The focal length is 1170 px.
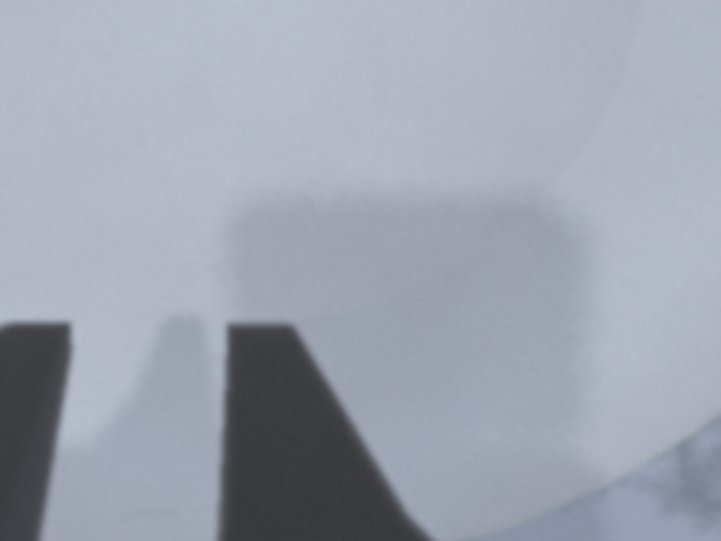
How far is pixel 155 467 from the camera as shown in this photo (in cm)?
25.1

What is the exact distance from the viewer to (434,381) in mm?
251

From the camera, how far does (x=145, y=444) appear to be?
0.25 meters

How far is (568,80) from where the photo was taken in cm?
22.3

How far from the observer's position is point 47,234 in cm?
23.0

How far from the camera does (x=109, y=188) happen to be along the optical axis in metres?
0.23
